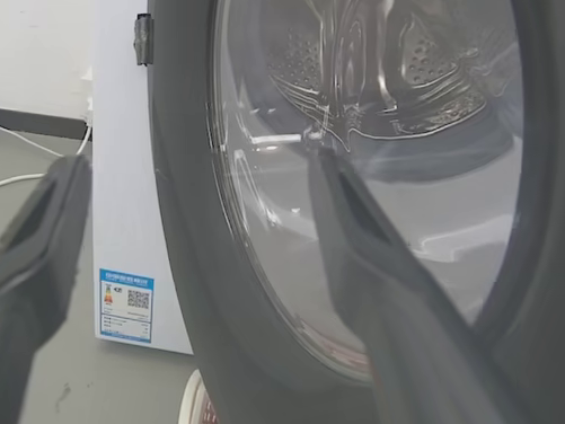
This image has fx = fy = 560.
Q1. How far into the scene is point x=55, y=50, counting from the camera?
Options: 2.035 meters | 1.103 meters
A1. 1.103 meters

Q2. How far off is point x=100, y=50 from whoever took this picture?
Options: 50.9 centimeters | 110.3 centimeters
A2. 50.9 centimeters

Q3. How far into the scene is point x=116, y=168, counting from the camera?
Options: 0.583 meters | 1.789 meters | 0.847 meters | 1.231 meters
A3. 0.583 meters

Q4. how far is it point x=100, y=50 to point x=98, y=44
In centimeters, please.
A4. 0.6 centimeters

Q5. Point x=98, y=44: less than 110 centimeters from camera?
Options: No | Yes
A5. Yes

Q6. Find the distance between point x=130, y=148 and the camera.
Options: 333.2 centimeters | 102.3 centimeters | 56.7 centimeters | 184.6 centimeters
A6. 56.7 centimeters

